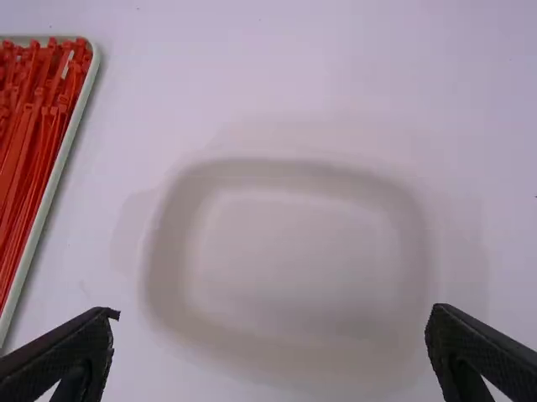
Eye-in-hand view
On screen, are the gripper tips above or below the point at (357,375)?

Above.

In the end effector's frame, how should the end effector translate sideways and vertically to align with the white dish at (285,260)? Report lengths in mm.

right 11; down 71

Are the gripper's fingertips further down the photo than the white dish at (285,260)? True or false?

True.

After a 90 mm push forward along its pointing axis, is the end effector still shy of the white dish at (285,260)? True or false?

True.

